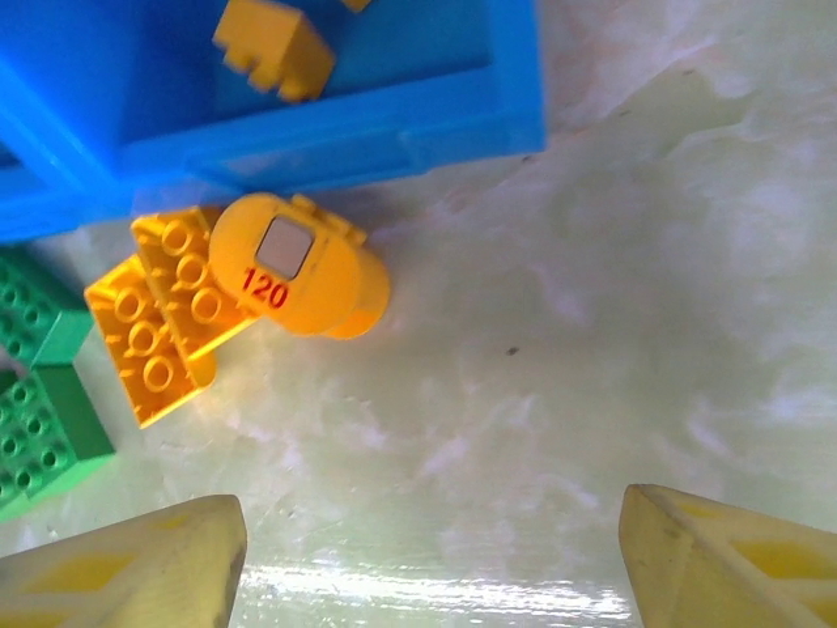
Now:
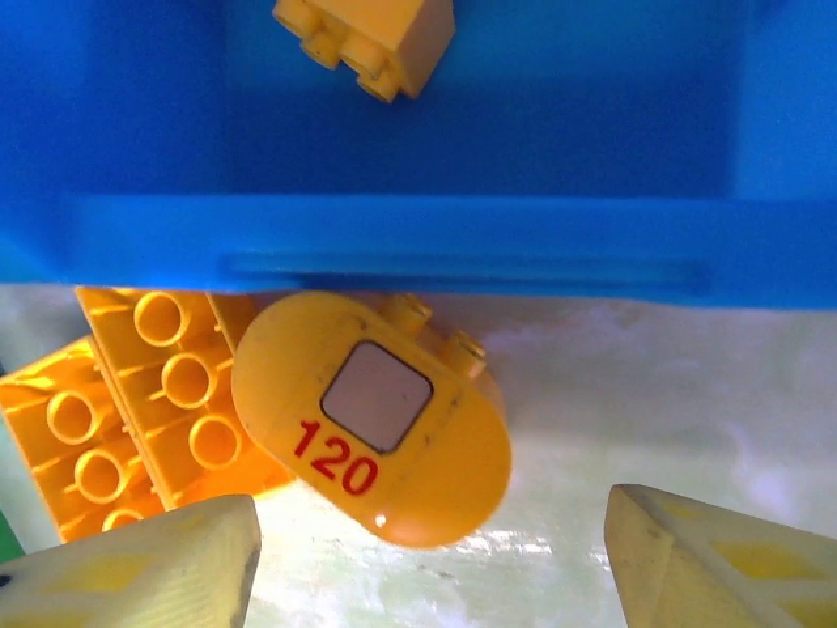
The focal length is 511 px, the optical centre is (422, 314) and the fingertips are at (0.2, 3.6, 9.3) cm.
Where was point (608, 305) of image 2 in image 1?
[443, 199]
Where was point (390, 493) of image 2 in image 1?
[295, 302]
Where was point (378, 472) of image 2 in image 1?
[288, 291]
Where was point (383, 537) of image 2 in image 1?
[292, 330]
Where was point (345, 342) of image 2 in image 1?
[267, 219]
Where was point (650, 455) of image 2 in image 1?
[486, 293]
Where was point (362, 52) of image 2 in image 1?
[269, 69]
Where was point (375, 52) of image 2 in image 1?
[275, 67]
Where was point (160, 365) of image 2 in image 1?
[176, 264]
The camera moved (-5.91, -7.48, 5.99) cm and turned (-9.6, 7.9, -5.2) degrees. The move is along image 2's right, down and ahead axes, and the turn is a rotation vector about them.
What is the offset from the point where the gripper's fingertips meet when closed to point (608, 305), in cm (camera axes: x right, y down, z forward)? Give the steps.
Same point in image 1: (443, 199)
Lens distortion: small
Without the rotation = (443, 199) rotated by (9.6, -7.9, 5.2) degrees = (387, 103)
Parallax in x = 387 - 608 = -221 px
Pixels from centre = 387 - 422 = -35 px
Depth = (focal length * move right - pixels from centre * move ahead) / parallax = (511 * (-5.91) - (-35) * 5.99) / (-221) = (-3020.01 - (-209.65)) / (-221) = -2810.36 / (-221) = 12.7 cm
Right of the camera = (x - centre x) * depth / focal length = (608 - 422) * 12.7 / 511 = 4.6 cm
Down from the camera = (y - centre y) * depth / focal length = (305 - 314) * 12.7 / 511 = -0.2 cm
Offset = (right, down, depth) - fingertips = (4.6, -0.2, 12.7) - (0.2, 3.6, 9.3) = (4.4, -3.8, 3.4) cm
Between the fingers? no
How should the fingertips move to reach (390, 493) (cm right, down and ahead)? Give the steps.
Same point in image 1: (295, 302)
Lens distortion: small
Without the rotation = (295, 302) rotated by (9.6, -7.9, 5.2) degrees = (219, 197)
Parallax in y = 197 - 493 = -296 px
Pixels from centre = 197 - 314 = -117 px
Depth = (focal length * move down - pixels from centre * move ahead) / parallax = (511 * (-7.48) - (-117) * 5.99) / (-296) = (-3822.28 - (-700.83)) / (-296) = -3121.45 / (-296) = 10.5 cm
Right of the camera = (x - centre x) * depth / focal length = (390 - 422) * 10.5 / 511 = -0.7 cm
Down from the camera = (y - centre y) * depth / focal length = (493 - 314) * 10.5 / 511 = 3.7 cm
Offset = (right, down, depth) - fingertips = (-0.7, 3.7, 10.5) - (0.2, 3.6, 9.3) = (-0.9, 0.1, 1.2) cm
Between the fingers? maybe
